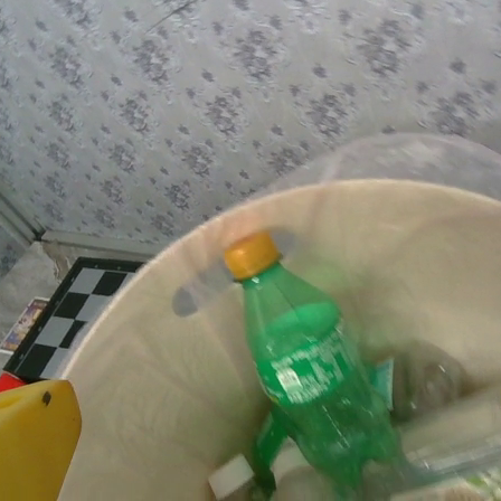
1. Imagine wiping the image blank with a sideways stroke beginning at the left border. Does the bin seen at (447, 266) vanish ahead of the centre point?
No.
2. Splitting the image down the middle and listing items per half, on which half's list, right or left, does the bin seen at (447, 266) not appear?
Left.
